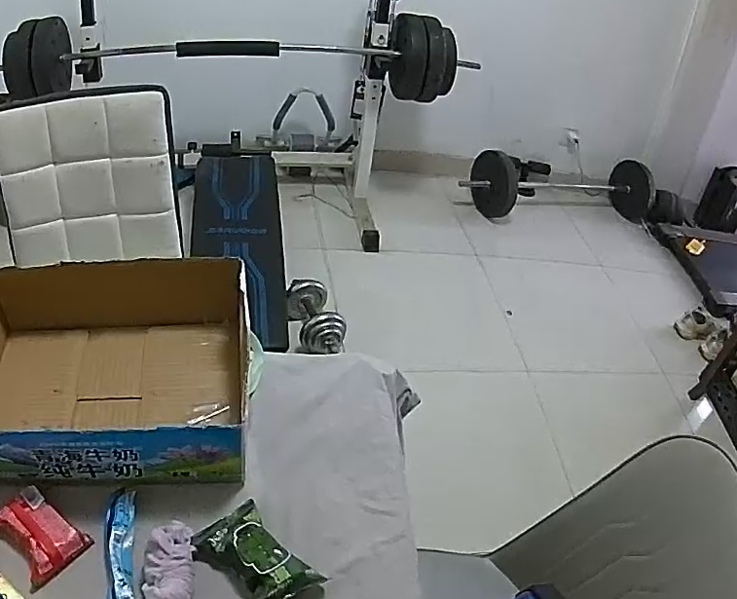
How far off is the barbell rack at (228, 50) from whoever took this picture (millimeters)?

About 1902 mm.

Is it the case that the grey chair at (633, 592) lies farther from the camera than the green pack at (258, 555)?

Yes.

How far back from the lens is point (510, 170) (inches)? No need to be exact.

About 95 in.

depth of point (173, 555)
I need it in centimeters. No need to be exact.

About 56 cm.

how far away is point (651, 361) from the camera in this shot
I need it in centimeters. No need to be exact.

About 210 cm.

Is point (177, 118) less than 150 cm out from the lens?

No.

